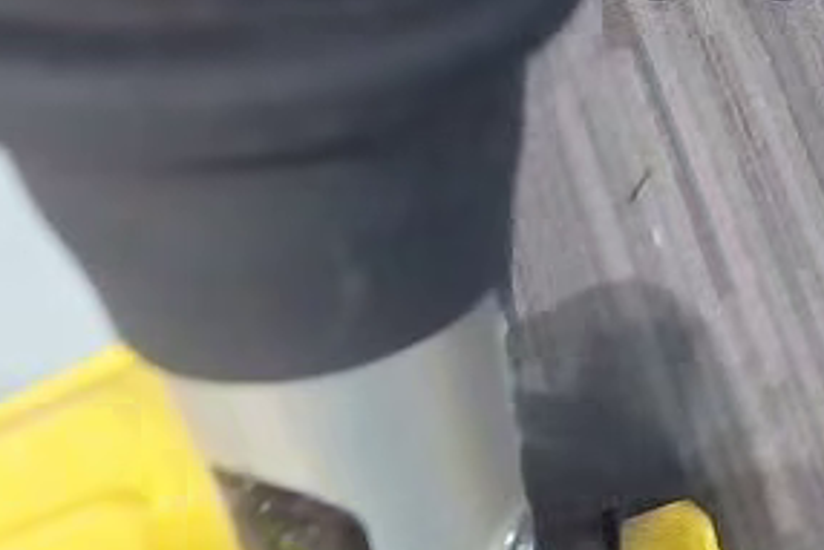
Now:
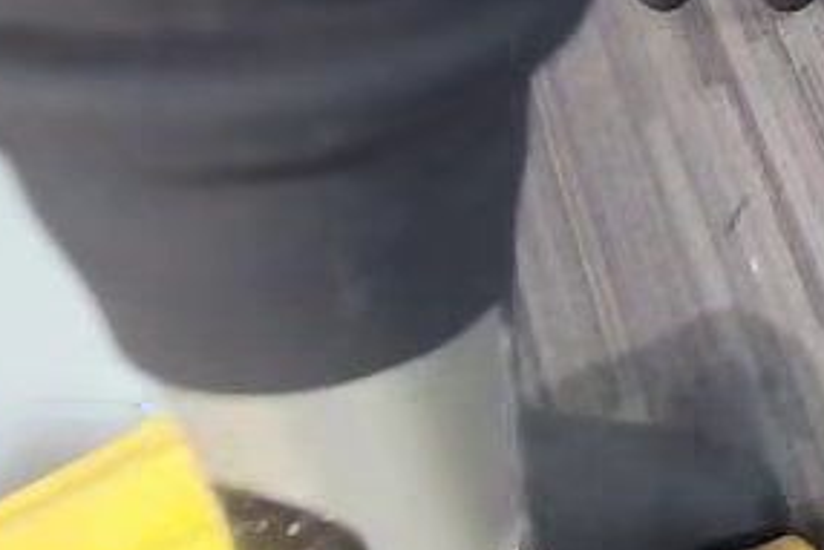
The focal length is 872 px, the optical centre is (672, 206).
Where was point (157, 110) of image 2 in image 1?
on the gripper
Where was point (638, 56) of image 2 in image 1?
hidden
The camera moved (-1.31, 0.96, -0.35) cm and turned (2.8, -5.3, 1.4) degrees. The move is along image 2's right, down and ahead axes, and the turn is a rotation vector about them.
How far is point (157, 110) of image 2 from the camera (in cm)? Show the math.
Match in image 1: it moves with the camera, so can't triangulate
Estimated depth ≈ 5.9 cm
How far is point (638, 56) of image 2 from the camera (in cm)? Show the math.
Match in image 1: hidden, so can't triangulate
Estimated depth ≈ 87.9 cm
